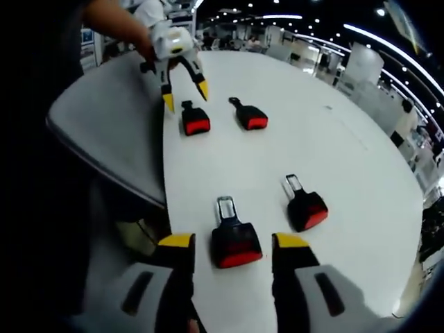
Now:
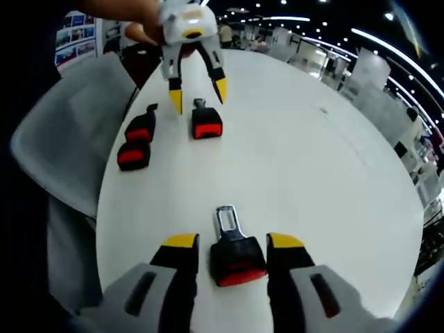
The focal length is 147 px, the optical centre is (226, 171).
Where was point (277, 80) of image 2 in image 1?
[284, 81]
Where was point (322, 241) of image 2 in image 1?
[347, 200]
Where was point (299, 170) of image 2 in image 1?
[321, 152]
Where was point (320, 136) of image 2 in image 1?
[329, 128]
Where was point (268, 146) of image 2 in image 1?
[297, 136]
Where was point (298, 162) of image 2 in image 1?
[320, 147]
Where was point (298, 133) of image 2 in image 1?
[314, 126]
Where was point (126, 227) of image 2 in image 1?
[207, 204]
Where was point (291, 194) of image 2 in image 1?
[320, 168]
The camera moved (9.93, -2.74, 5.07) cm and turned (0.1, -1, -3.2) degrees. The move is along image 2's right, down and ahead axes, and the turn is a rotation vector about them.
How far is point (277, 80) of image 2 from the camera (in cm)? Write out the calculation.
Same point in image 1: (284, 81)
Lens distortion: too large to triangulate
Depth ≈ 53.5 cm
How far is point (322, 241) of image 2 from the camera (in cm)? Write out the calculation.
Same point in image 1: (347, 200)
Lens distortion: too large to triangulate
Depth ≈ 15.5 cm
